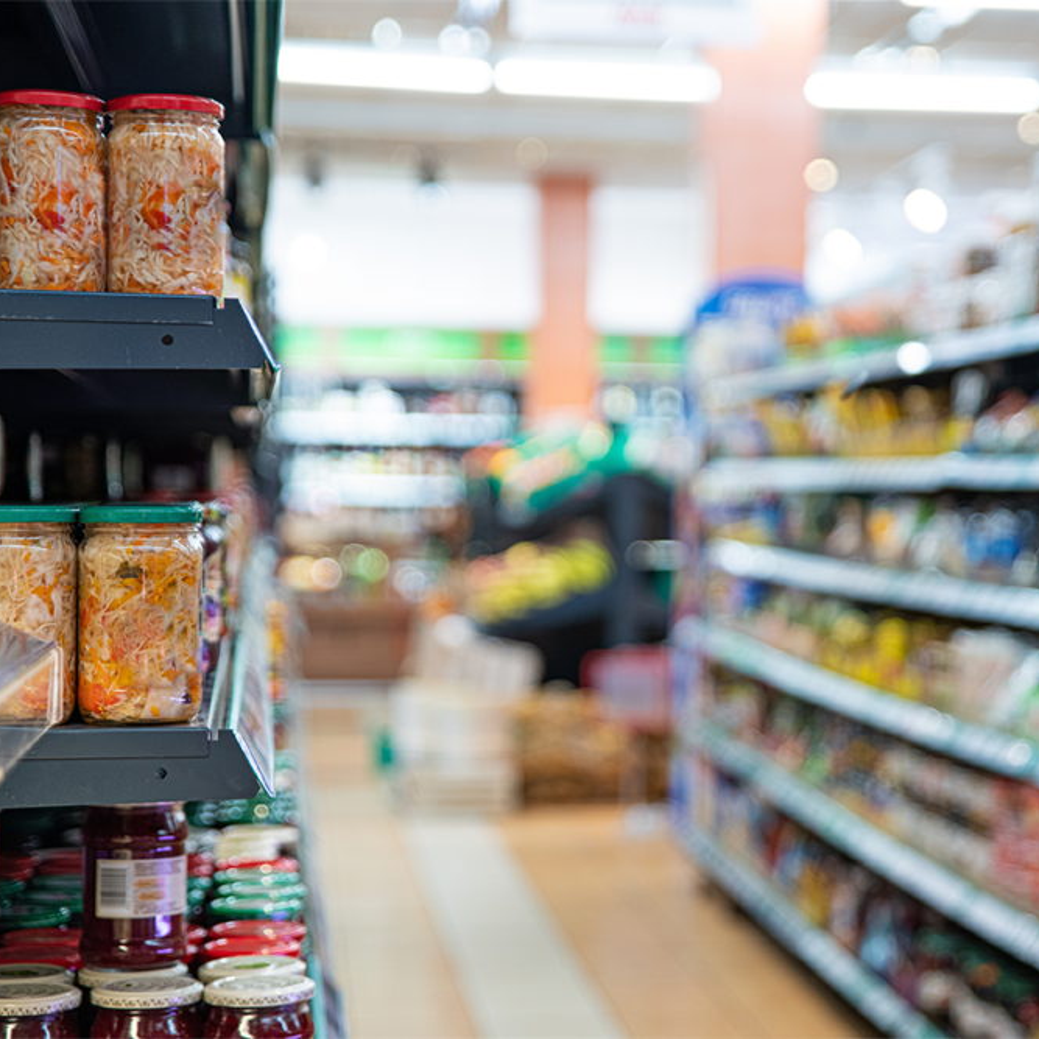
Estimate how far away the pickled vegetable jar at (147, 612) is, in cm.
148.1
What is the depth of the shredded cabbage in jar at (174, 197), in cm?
152.6
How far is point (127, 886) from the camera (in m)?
1.673
